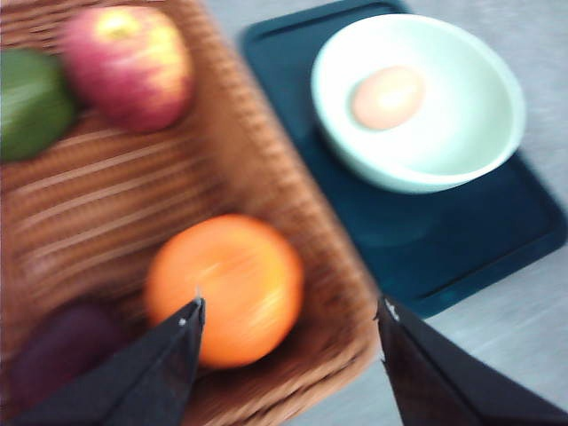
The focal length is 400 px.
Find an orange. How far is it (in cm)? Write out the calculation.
Position in the image: (232, 259)
Opposite edges: (170, 240), (285, 335)
Size in the image = √((285 - 170)² + (335 - 240)²) = 149 px
Actual size ≈ 7.6 cm
Distance from the camera = focal length × actual size / size in the image = 400 × 7.6 / 149 = 20.4 cm
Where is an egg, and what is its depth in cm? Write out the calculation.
Position in the image: (387, 98)
Opposite edges: (353, 115), (422, 80)
Size in the image = √((422 - 353)² + (115 - 80)²) = 77 px
Actual size ≈ 6.3 cm
Distance from the camera = focal length × actual size / size in the image = 400 × 6.3 / 77 = 32.7 cm
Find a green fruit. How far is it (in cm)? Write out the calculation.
Position in the image: (38, 110)
Opposite edges: (38, 52), (38, 152)
Size in the image = 152 - 52 = 100 px
Actual size ≈ 6.0 cm
Distance from the camera = focal length × actual size / size in the image = 400 × 6.0 / 100 = 24.0 cm
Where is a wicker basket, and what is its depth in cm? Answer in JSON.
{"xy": [91, 208], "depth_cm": 26.1}
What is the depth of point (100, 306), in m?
0.19
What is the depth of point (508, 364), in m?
0.26
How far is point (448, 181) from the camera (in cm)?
24.4
